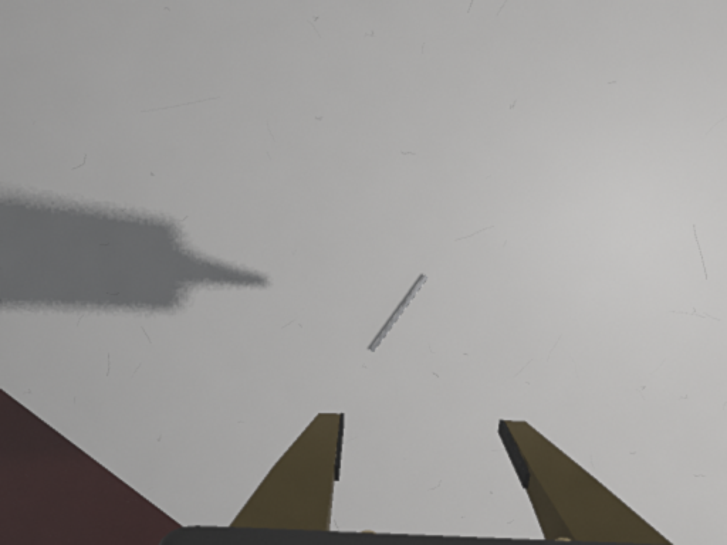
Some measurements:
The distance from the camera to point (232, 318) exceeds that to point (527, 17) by 36mm.
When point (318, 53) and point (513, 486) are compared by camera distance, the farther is point (513, 486).
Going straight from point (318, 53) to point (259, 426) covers 206mm.
